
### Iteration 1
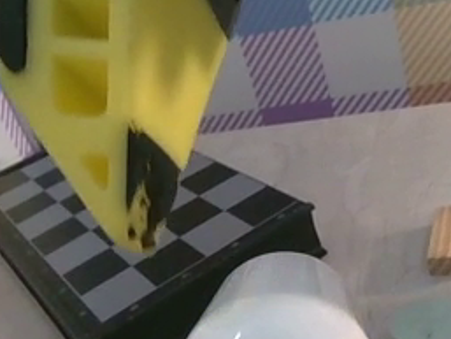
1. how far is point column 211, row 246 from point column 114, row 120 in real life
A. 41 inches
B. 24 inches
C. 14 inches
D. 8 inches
C
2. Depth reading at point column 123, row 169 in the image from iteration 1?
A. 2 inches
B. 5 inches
B

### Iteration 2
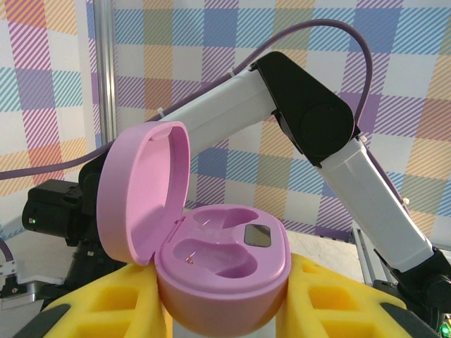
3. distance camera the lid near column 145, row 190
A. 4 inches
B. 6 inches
A

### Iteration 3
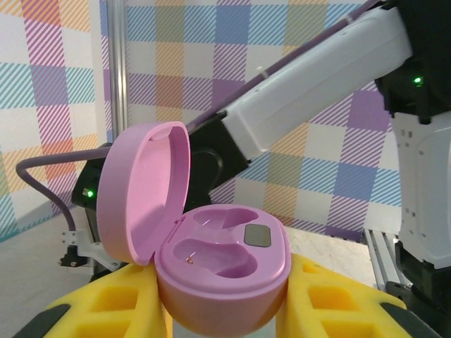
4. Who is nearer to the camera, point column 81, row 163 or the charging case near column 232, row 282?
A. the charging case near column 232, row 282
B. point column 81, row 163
A
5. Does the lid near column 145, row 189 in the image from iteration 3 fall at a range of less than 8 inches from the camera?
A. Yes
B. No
A
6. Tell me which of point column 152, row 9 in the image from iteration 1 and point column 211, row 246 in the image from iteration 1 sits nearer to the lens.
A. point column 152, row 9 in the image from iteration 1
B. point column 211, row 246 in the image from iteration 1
A
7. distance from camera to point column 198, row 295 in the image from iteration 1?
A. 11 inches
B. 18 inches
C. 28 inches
B
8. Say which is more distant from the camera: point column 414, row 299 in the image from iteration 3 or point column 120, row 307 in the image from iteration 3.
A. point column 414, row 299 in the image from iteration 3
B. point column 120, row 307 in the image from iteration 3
A
